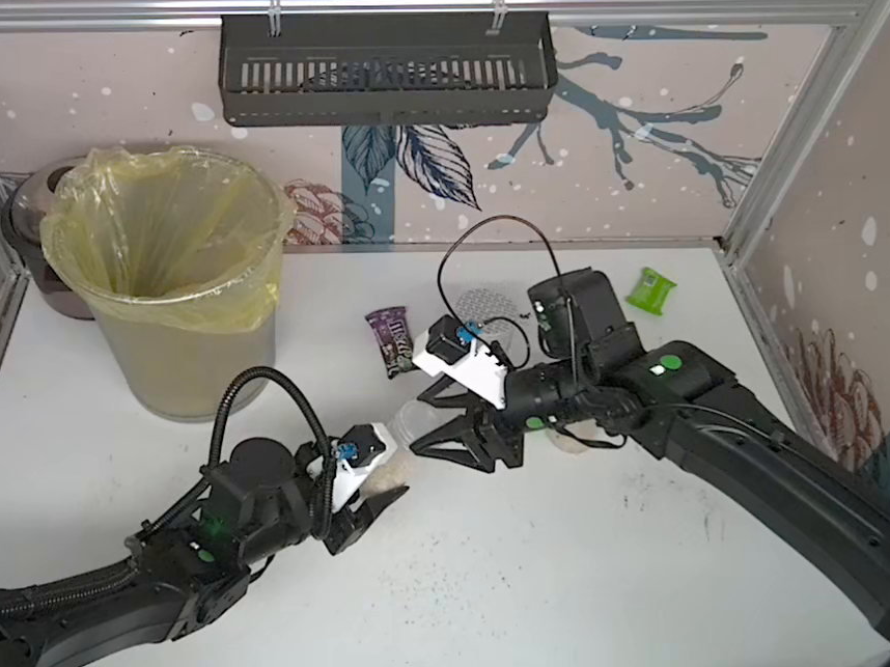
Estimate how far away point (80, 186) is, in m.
0.917
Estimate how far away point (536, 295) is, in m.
0.638
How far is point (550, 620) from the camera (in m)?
0.868
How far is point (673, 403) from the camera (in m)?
0.550
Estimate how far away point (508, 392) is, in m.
0.677
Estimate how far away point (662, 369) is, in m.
0.573
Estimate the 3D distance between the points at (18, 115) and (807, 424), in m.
1.220
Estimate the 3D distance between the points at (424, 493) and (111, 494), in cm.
40.5
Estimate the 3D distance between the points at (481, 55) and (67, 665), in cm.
80.9
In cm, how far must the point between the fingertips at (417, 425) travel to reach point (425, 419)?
2.5
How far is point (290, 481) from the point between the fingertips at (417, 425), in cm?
16.1
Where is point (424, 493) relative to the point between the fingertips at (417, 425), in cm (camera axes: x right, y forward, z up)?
3.2, 21.3, -11.8
